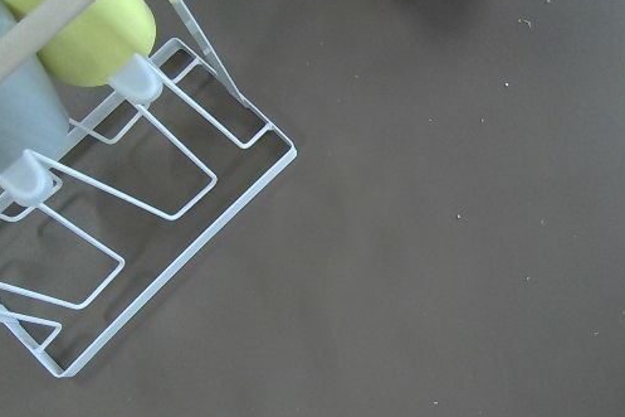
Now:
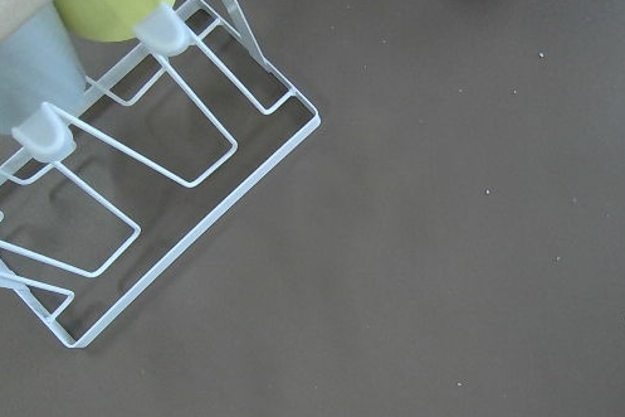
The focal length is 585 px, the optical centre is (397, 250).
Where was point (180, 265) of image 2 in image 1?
[164, 295]
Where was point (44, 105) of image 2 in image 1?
[25, 152]
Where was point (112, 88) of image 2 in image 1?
[95, 128]
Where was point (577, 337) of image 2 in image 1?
[548, 354]
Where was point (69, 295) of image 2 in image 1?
[57, 327]
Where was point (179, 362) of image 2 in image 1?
[163, 389]
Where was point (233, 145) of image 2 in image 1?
[212, 179]
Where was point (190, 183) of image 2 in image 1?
[172, 216]
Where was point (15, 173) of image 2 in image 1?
[3, 211]
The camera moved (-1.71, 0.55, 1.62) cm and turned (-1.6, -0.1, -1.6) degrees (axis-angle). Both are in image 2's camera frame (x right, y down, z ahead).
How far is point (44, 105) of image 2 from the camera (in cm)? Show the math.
Match in image 1: (25, 152)
Lens distortion: small
Corrected for the turn = (25, 152) rotated by (1.6, 0.1, 1.6) degrees = (28, 125)
Parallax in y = 125 - 105 = 20 px
Pixels from centre = 125 - 250 = -125 px
Depth = (focal length × move down - pixels from centre × move ahead) / parallax = (585 × 0.55 - (-125) × 1.62) / 20 = (321.75 - (-202.5)) / 20 = 524.25 / 20 = 26.2 cm
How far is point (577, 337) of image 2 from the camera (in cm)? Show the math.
Match in image 1: (548, 354)
Lens distortion: small
Corrected for the turn = (548, 354) rotated by (1.6, 0.1, 1.6) degrees = (546, 341)
Parallax in x = 546 - 577 = -31 px
Pixels from centre = 546 - 397 = 149 px
Depth = (focal length × move right - pixels from centre × move ahead) / parallax = (585 × (-1.71) - 149 × 1.62) / (-31) = (-1000.35 - 241.38) / (-31) = -1241.73 / (-31) = 40.1 cm
